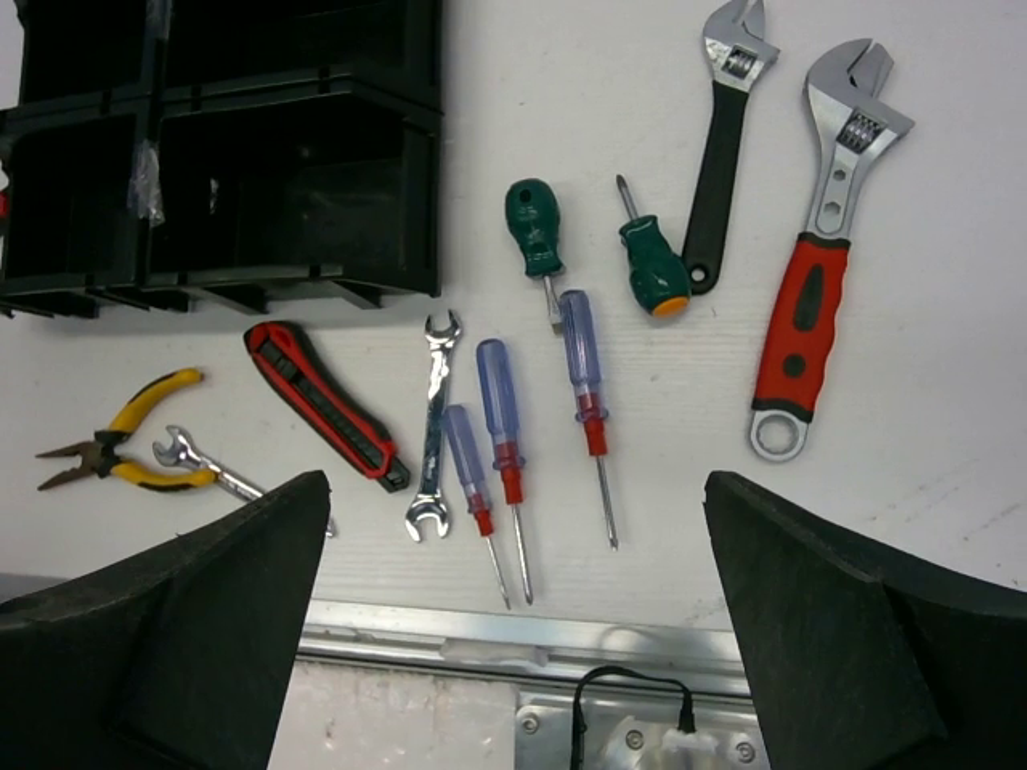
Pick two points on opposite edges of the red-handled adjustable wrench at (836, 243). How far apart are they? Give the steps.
True size ≈ 24.1 cm
Endpoints: (803, 446), (870, 41)
Apparent size = √((870 − 803)² + (446 − 41)²) = 411 px
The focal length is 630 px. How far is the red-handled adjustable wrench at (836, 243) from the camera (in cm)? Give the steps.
Depth = focal length × true size ÷ apparent size = 630 × 24.1 ÷ 411 = 36.9 cm
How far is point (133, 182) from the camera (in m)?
0.380
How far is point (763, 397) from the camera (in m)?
0.356
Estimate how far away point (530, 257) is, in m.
0.385
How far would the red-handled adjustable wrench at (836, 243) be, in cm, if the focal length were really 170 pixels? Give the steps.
Depth = focal length × true size ÷ apparent size = 170 × 24.1 ÷ 411 = 10.0 cm
